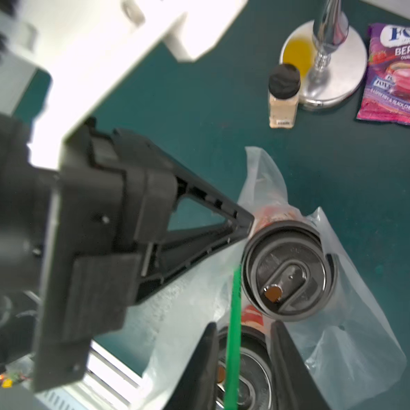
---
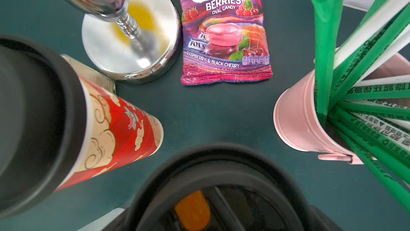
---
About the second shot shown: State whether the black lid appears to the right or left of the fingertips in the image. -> left
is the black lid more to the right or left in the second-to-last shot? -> right
